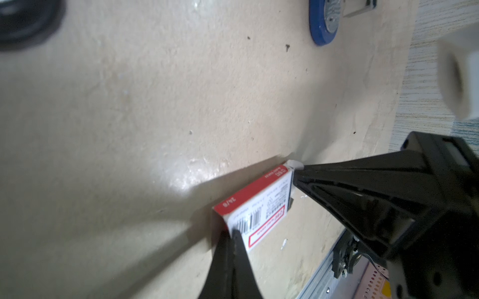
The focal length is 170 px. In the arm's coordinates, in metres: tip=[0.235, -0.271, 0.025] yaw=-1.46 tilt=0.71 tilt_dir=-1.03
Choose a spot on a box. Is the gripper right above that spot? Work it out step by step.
Box: at (253, 210)
Spot straight below the gripper: (214, 227)
Error right in the picture ~ 0.018 m
Error up in the picture ~ 0.012 m
Picture right, in the arm's axes = (cos(yaw), sin(yaw)) = (cos(-1.46), sin(-1.46)) = (0.111, -0.994)
Picture up, in the arm's axes = (-sin(yaw), cos(yaw)) = (0.994, 0.111)
Move = error right * picture right + error up * picture up = 0.018 * (0.111, -0.994) + 0.012 * (0.994, 0.111) = (0.014, -0.017) m
New position = tip + move = (0.235, -0.271) + (0.014, -0.017) = (0.249, -0.288) m
Distance to move = sqrt(0.014**2 + (-0.017)**2) = 0.022 m
Lined up (within 0.02 m)? 0.022 >= 0.02, so no
